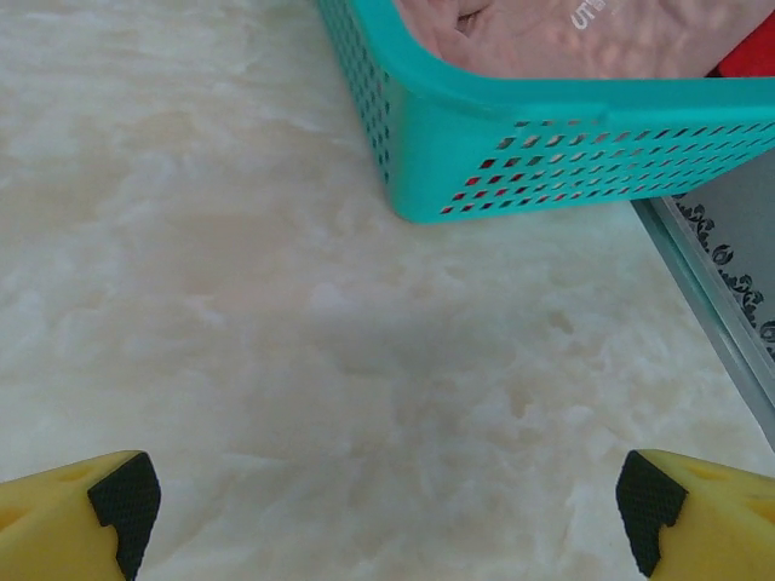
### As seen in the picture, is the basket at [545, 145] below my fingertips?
No.

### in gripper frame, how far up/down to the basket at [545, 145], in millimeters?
It's 46 millimeters up.

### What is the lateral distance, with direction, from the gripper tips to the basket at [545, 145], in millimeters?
Probably 59 millimeters right.

